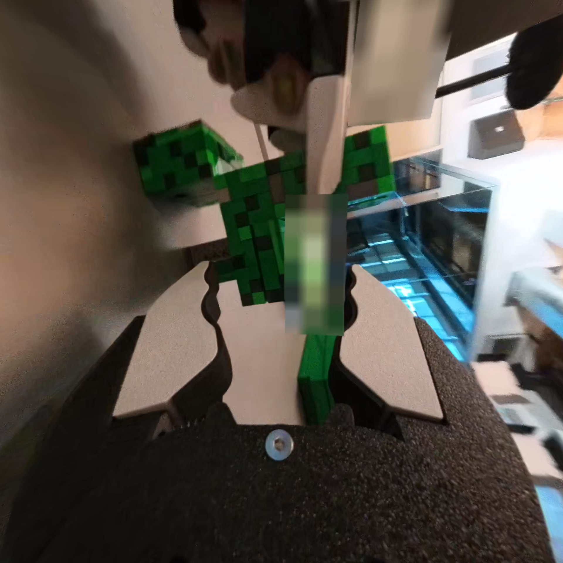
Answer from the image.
[request] Next: pixel 538,127 or pixel 464,354, which is closer to the camera?
[reply] Depth-wise, of pixel 538,127 and pixel 464,354, the nearer is pixel 538,127.
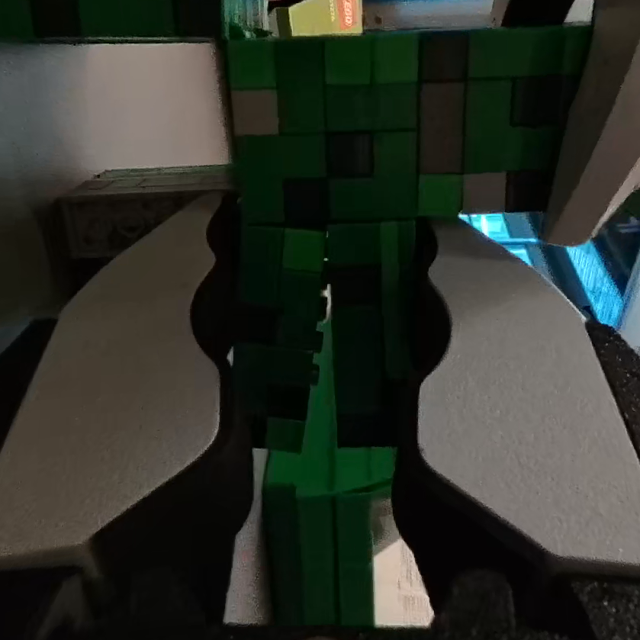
[request] Next: pixel 277,49 or pixel 583,584, which is closer to the camera?
[reply] Depth-wise, of pixel 277,49 and pixel 583,584, the nearer is pixel 583,584.
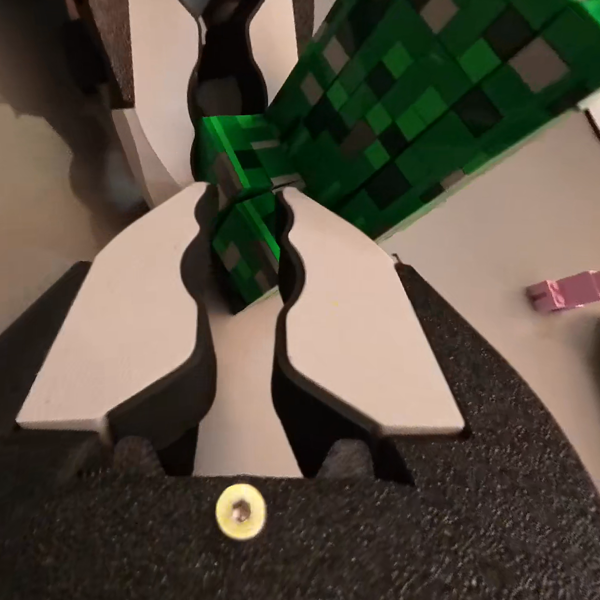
[request] Next: pixel 331,567 or pixel 448,172, which is closer to the camera?
[reply] Depth-wise, of pixel 331,567 and pixel 448,172, the nearer is pixel 331,567.
